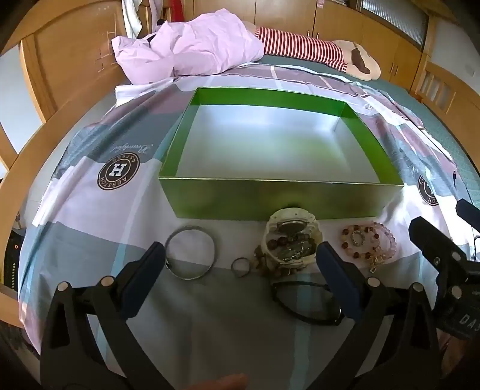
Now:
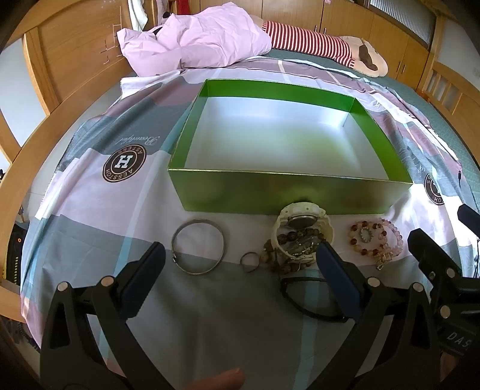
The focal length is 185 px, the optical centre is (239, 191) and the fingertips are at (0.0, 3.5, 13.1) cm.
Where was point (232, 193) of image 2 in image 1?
[222, 200]
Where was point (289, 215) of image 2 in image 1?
[278, 220]
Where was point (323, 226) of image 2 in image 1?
[313, 231]
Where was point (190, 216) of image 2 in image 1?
[182, 223]
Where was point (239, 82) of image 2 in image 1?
[230, 90]
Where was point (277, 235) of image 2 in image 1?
[267, 240]
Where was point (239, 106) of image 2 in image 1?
[231, 114]
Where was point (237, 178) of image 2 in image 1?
[226, 185]
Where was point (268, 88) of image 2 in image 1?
[259, 95]
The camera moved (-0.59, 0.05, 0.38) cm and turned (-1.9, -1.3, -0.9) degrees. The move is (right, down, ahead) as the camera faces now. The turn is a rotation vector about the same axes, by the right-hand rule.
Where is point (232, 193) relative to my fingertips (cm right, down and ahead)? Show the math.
Match in image 1: (222, 200)
Lens distortion: small
Corrected for the turn = (222, 200) rotated by (1.9, 1.3, 0.9) degrees = (226, 194)
Disparity in x = 226 - 232 = -6 px, too small to triangulate
Depth ≈ 17.2 cm
Right of the camera = (x - centre x) × depth / focal length = (232 - 239) × 17.2 / 185 = -0.7 cm
Down from the camera = (y - centre y) × depth / focal length = (193 - 191) × 17.2 / 185 = 0.2 cm
Offset = (right, down, depth) - fingertips = (-0.7, 0.2, 17.2) - (0.0, 3.5, 13.1) = (-0.7, -3.3, 4.1) cm
Between the fingers? no
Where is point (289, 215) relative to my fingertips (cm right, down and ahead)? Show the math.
Match in image 1: (278, 220)
Lens distortion: small
Corrected for the turn = (278, 220) rotated by (1.9, 1.3, 0.9) degrees = (282, 215)
Disparity in x = 282 - 289 = -7 px, too small to triangulate
Depth ≈ 17.2 cm
Right of the camera = (x - centre x) × depth / focal length = (289 - 239) × 17.2 / 185 = 4.6 cm
Down from the camera = (y - centre y) × depth / focal length = (215 - 191) × 17.2 / 185 = 2.2 cm
Offset = (right, down, depth) - fingertips = (4.6, 2.2, 17.2) - (0.0, 3.5, 13.1) = (4.6, -1.3, 4.1) cm
Between the fingers? no
